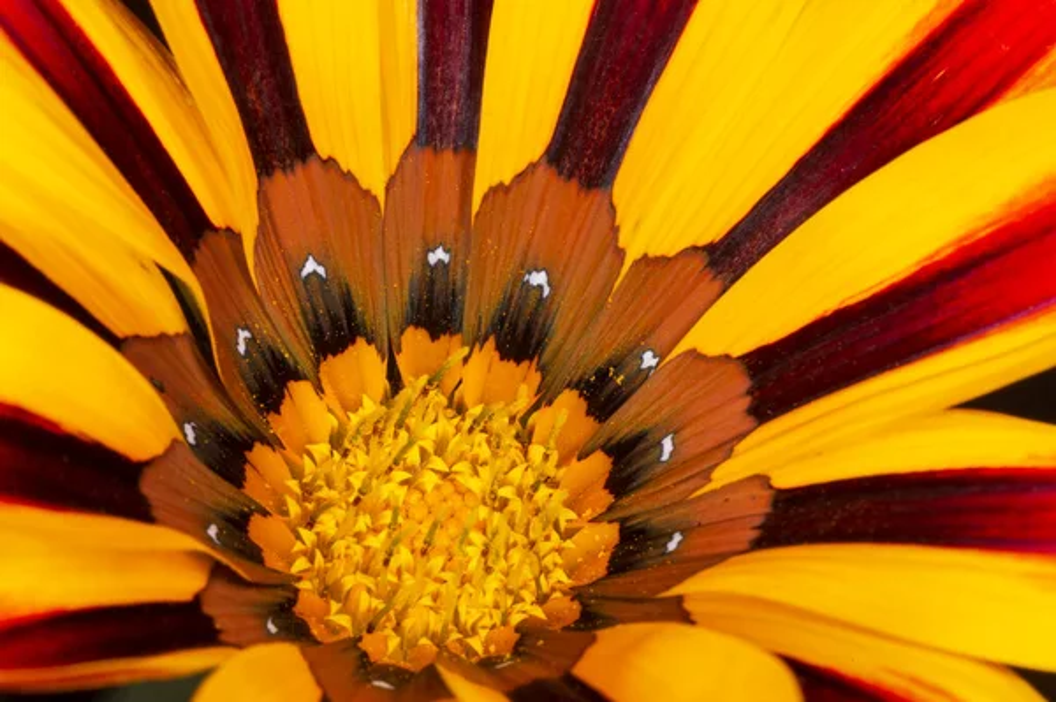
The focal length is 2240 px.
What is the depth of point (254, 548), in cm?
11.8
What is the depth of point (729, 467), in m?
0.123
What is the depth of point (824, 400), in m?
0.121
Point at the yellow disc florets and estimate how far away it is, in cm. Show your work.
Pixel: (428, 526)
Endpoints: (294, 558), (562, 498)
Apparent span = √((562 - 294)² + (558 - 498)²) = 275 px
Actual span ≈ 1.5 cm
Depth = focal length · actual span / apparent span = 2240 · 1.5 / 275 = 12.2 cm
